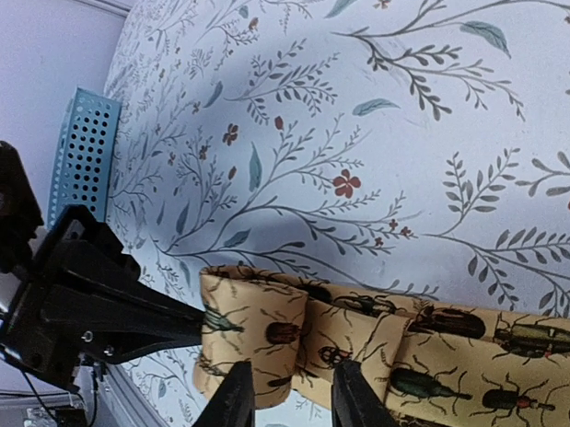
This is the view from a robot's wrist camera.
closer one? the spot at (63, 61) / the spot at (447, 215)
the spot at (447, 215)

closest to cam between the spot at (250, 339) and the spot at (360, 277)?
the spot at (250, 339)

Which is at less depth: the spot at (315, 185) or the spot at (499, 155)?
the spot at (499, 155)

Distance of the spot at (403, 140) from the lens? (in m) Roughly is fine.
roughly 0.13m

